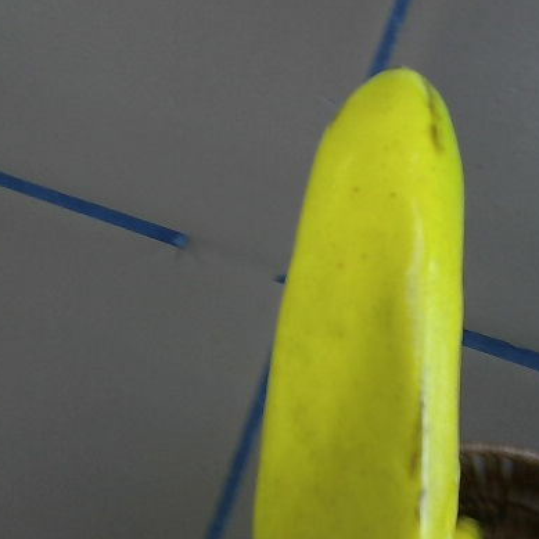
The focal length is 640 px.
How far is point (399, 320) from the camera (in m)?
0.117
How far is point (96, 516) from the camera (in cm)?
44.6
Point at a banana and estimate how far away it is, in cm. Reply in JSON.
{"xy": [356, 477], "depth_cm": 11.4}
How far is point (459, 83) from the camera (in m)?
0.403
